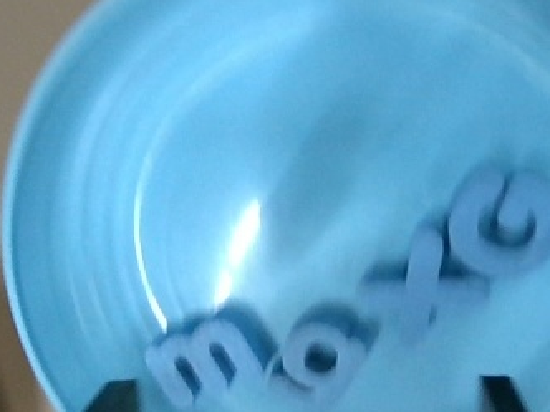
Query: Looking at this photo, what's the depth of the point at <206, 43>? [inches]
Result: 7 inches
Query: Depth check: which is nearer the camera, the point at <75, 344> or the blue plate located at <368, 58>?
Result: the blue plate located at <368, 58>
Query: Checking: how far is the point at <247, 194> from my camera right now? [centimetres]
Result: 20 centimetres
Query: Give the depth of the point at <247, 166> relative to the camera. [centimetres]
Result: 19 centimetres
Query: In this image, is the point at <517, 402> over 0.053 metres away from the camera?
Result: yes
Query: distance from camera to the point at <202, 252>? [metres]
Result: 0.21 metres
